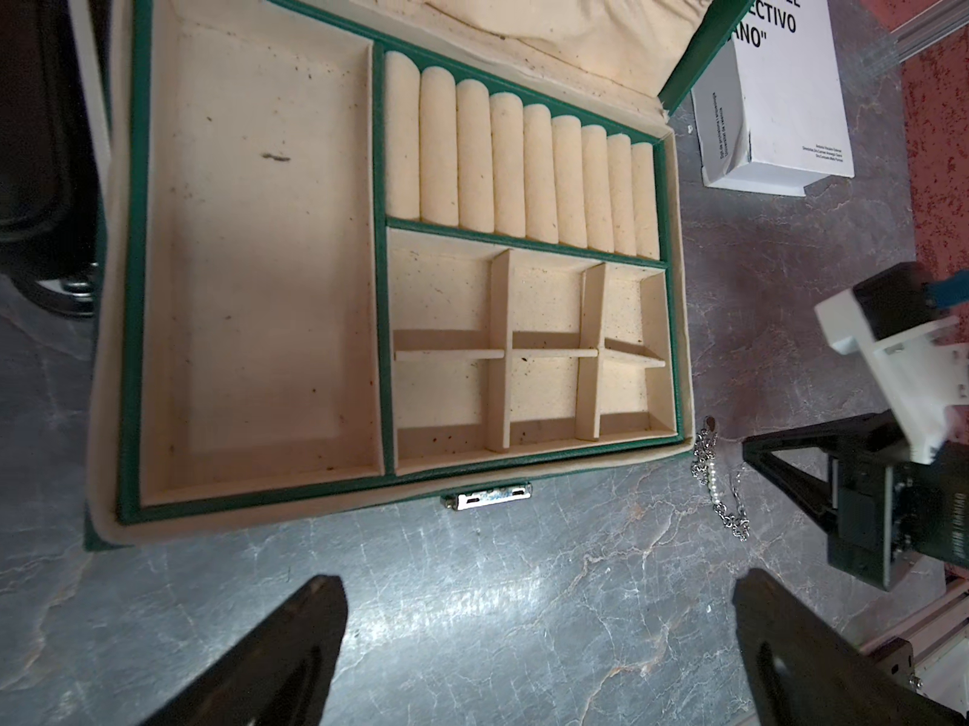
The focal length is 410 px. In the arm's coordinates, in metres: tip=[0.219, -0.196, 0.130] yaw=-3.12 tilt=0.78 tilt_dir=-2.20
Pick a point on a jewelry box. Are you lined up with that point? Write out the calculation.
Jewelry box: at (125, 315)
Going straight down, the gripper lands at: (410, 500)
Offset right in the picture: about -0.091 m
Offset up in the picture: about 0.063 m
Picture right, in the arm's axes = (cos(yaw), sin(yaw)) = (cos(-3.12), sin(-3.12)) = (-1.000, -0.022)
Picture up, in the arm's axes = (-sin(yaw), cos(yaw)) = (0.022, -1.000)
Move = offset right * picture right + offset up * picture up = -0.091 * (-1.000, -0.022) + 0.063 * (0.022, -1.000) = (0.092, -0.061) m
Goal = tip + move = (0.219, -0.196) + (0.092, -0.061) = (0.311, -0.257) m
Distance to move = sqrt(0.092^2 + (-0.061)^2) = 0.110 m
Lined up (within 0.02 m)? 0.110 >= 0.02, so no
